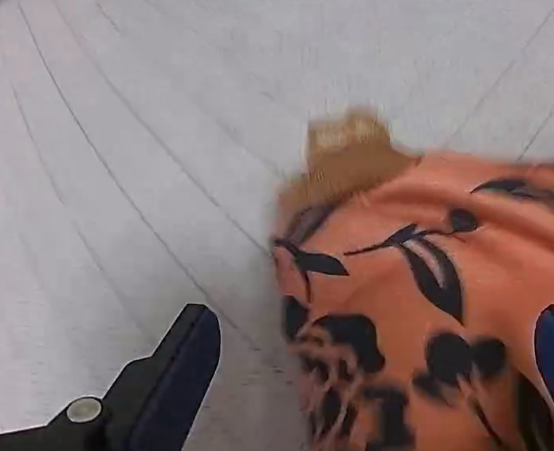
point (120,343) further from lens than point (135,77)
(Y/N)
N
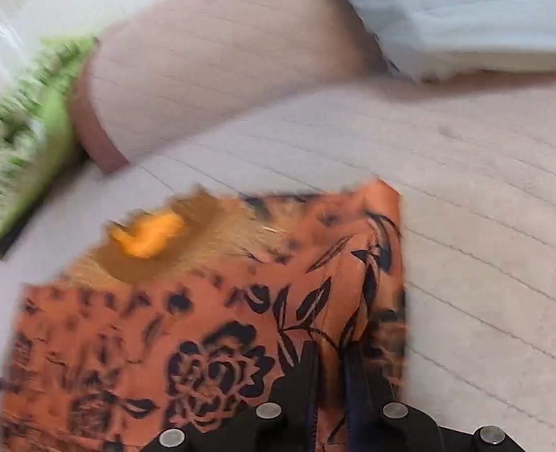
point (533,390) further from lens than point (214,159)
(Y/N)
N
